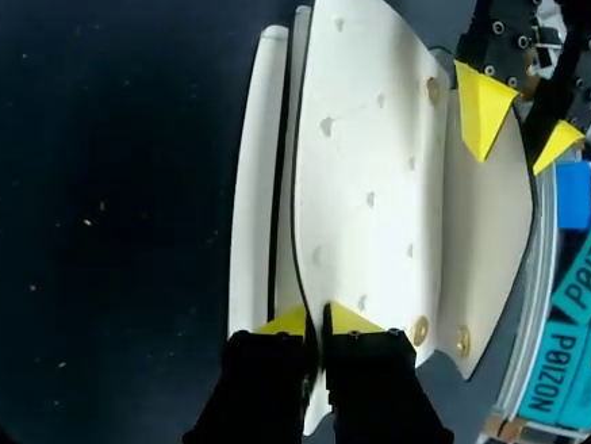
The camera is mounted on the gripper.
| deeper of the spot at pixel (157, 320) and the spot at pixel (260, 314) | The spot at pixel (260, 314). |
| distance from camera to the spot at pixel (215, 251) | 133 millimetres. |
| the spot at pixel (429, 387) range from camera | 226 millimetres. |
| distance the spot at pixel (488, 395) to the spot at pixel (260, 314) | 451 millimetres. |
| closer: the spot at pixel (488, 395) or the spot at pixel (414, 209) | The spot at pixel (414, 209). |
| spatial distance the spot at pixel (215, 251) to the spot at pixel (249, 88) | 84 millimetres. |
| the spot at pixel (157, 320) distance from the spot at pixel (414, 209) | 150 millimetres. |
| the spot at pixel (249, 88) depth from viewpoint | 137 millimetres. |
